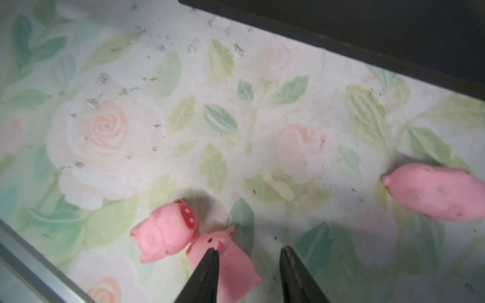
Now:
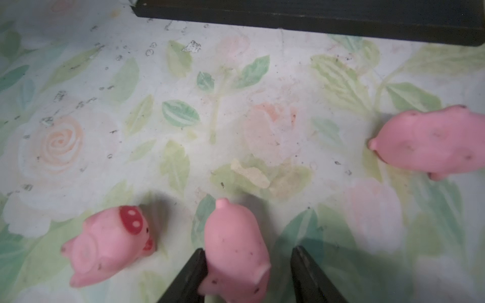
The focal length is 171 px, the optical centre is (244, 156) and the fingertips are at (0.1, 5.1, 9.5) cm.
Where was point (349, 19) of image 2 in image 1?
[390, 57]
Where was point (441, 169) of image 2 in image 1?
[436, 215]
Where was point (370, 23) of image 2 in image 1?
[408, 65]
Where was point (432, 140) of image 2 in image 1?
[435, 194]
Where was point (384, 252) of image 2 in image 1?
[376, 265]
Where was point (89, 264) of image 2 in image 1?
[156, 248]
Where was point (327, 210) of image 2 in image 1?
[338, 227]
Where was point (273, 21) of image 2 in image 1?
[318, 41]
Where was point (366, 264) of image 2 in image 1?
[361, 272]
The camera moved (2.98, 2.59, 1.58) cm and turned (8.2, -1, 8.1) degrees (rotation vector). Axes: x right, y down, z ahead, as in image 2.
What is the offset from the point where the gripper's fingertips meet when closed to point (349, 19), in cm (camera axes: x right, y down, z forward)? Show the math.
Match in image 1: (390, 57)
Lens distortion: small
Corrected for the turn = (390, 57) rotated by (-8.2, 1, -8.1) degrees = (371, 68)
Disparity in y = 68 - 19 = 49 px
Pixels from centre = 68 - 156 = -88 px
Depth = (focal length * move down - pixels from centre * move ahead) / disparity = (171 * 2.59 - (-88) * 1.58) / 49 = (442.89 - (-139.04)) / 49 = 581.93 / 49 = 11.9 cm
Right of the camera ≈ 7.4 cm
Down from the camera ≈ -8.9 cm
From the fingertips = (right, down, depth) - fingertips = (7.4, -8.9, 11.9) - (0.1, 5.1, 9.5) = (7.3, -14.0, 2.4) cm
Is that point where the fingertips would close? no
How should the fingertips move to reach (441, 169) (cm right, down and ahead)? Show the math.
Match in image 1: (436, 215)
Lens distortion: small, but non-square pixels can throw off triangulation
Estimated depth ≈ 8.2 cm
Right of the camera = (x - centre x) * depth / focal length = (441 - 244) * 8.2 / 171 = 9.4 cm
Down from the camera = (y - centre y) * depth / focal length = (169 - 156) * 8.2 / 171 = 0.6 cm
From the fingertips = (right, down, depth) - fingertips = (9.4, 0.6, 8.2) - (0.1, 5.1, 9.5) = (9.3, -4.5, -1.3) cm
Is that point where the fingertips would close? no
